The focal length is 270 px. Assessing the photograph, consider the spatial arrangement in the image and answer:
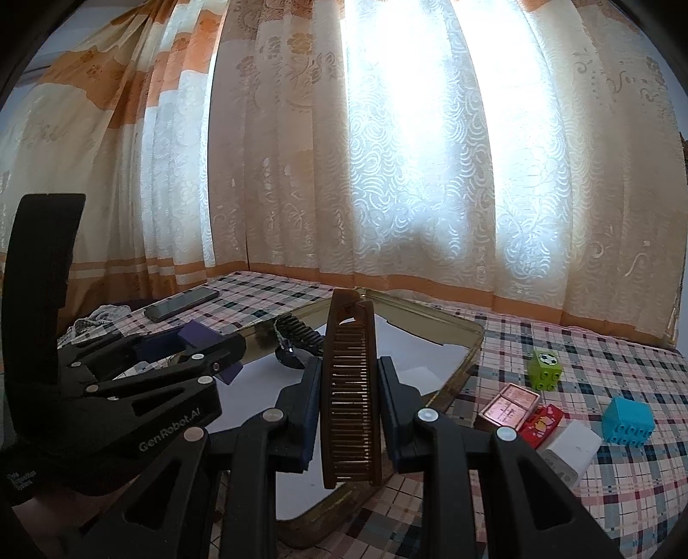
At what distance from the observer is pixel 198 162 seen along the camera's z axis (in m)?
0.64

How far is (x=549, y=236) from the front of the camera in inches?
13.07

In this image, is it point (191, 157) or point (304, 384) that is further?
point (191, 157)

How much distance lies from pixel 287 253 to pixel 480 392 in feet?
1.67

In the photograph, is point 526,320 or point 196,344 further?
point 526,320

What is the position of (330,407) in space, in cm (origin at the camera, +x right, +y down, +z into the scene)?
(-0.7, 4.6, 10.2)

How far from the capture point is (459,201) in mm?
394

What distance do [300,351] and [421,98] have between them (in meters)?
0.45

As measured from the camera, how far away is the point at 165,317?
397 mm

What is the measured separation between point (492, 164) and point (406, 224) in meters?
0.20

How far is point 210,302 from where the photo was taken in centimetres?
47.8

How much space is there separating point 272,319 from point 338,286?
28.5 cm

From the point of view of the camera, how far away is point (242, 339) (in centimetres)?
16.4

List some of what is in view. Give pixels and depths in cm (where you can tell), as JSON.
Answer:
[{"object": "pink case", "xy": [509, 406], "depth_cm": 19.4}, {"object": "white box", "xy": [569, 449]}, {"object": "red packet", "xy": [543, 424], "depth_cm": 15.1}, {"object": "blue block", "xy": [628, 419]}, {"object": "green cube", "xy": [545, 368], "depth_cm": 22.1}, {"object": "brown folding comb", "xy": [350, 387], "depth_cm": 10.7}]

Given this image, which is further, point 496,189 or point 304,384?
point 496,189

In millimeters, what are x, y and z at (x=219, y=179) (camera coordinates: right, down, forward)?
(-334, -304, 584)

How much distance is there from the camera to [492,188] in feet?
1.18

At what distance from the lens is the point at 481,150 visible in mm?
334
